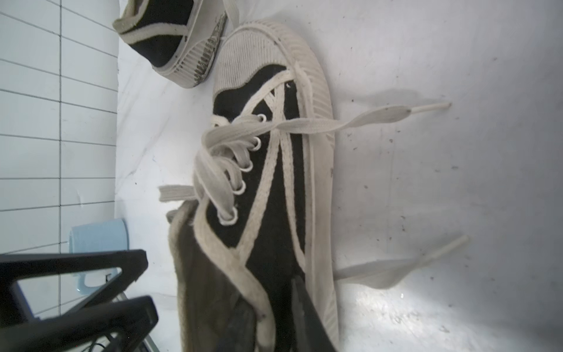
The shoe located at <274, 189> - up or down from the gripper's centerline in the wrist image?
up
Would the hand remain short of the shoe located at <274, 189> following a 11 millimeters forward move along its axis? Yes or no?
yes
